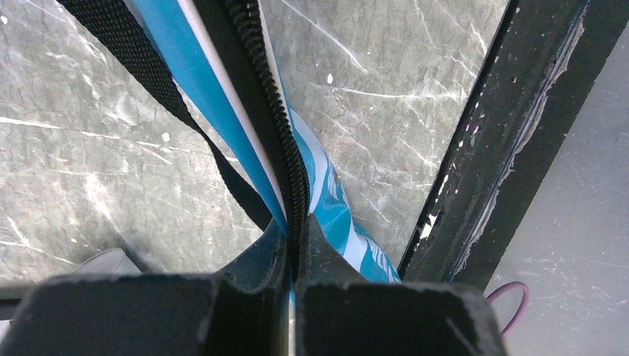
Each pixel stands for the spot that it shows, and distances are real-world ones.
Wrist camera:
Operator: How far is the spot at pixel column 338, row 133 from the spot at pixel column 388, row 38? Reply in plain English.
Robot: My estimate is 8.9 centimeters.
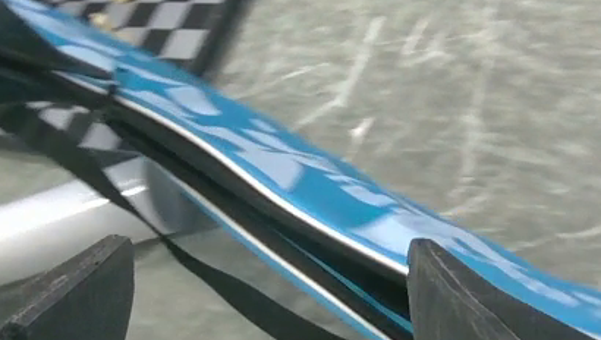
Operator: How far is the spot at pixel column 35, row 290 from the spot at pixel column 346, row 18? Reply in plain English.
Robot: My estimate is 51.8 centimeters.
